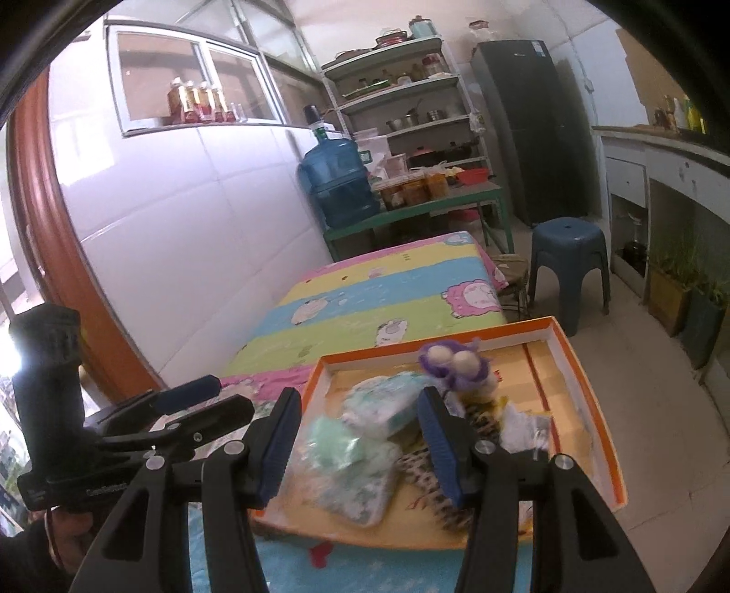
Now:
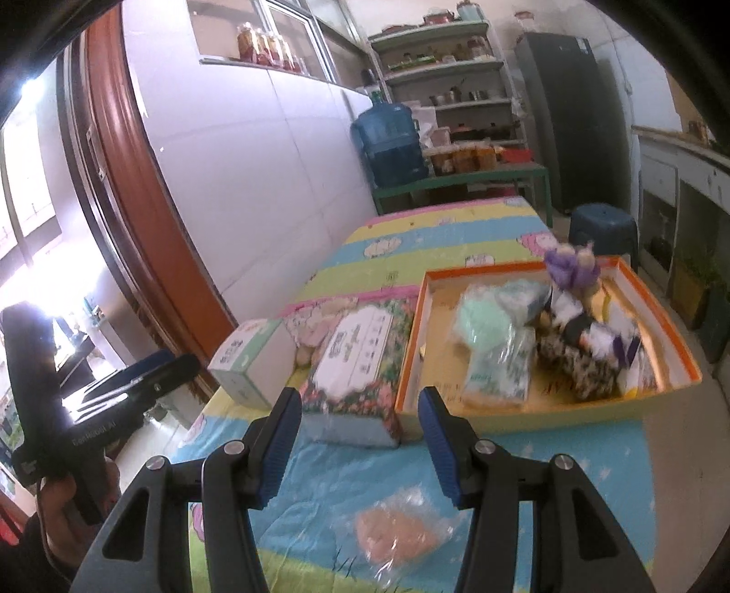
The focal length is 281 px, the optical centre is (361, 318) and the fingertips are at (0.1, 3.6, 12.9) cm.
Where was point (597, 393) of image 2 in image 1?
[455, 527]
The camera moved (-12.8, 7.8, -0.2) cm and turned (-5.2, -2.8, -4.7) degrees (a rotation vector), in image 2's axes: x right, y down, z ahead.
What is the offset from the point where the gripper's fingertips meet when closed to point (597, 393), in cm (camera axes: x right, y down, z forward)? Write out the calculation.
In image 1: (455, 527)
Lens distortion: too large to triangulate
Depth by eye ≈ 16.8 cm
Right of the camera ≈ 20.0 cm
Down from the camera ≈ 6.3 cm
Offset = (right, down, depth) − fingertips = (20.0, 6.3, 16.8) − (0.1, 3.6, 12.9) = (19.9, 2.7, 3.9) cm
If I closed now, would that point be between the fingertips? no
